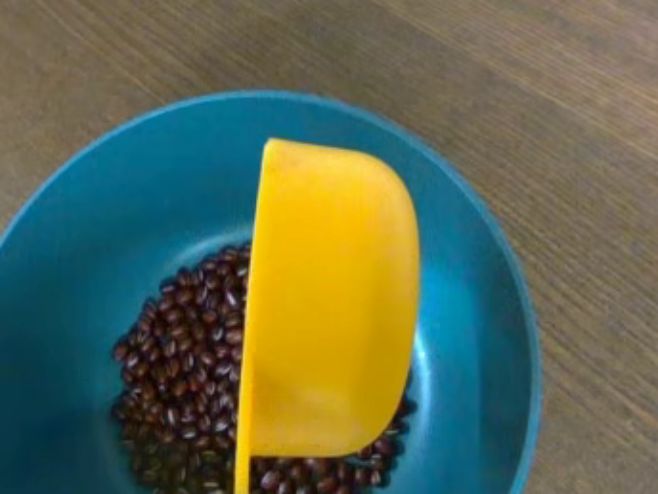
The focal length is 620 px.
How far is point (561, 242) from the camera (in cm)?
26.4
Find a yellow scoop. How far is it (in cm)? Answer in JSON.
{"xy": [329, 318], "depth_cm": 10.2}
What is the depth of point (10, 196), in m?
0.33
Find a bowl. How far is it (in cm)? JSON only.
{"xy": [148, 202], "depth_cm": 22.8}
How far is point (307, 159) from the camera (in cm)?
10.9
